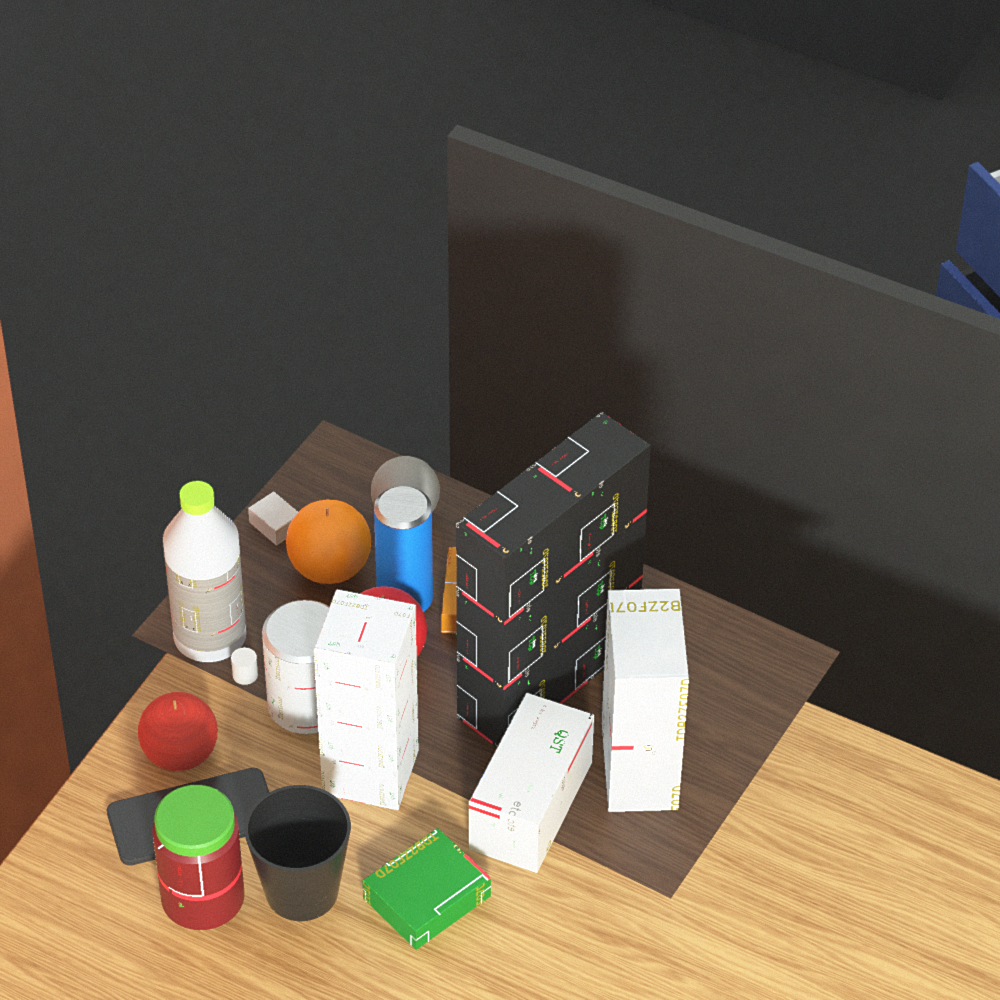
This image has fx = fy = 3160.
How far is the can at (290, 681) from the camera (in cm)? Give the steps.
Actual size ≈ 12.2 cm
Opposite edges: (286, 729), (297, 601)
Apparent size = √((297 - 286)² + (729 - 601)²) = 128 px
Distance = focal length · actual size / apparent size = 3160 · 12.2 / 128 = 301.2 cm
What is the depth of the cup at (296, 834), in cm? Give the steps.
Actual size ≈ 11.6 cm
Opposite edges: (280, 915), (306, 785)
Apparent size = √((306 - 280)² + (915 - 785)²) = 133 px
Distance = focal length · actual size / apparent size = 3160 · 11.6 / 133 = 275.6 cm
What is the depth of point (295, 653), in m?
2.809
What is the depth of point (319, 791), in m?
2.727
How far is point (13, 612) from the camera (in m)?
3.416
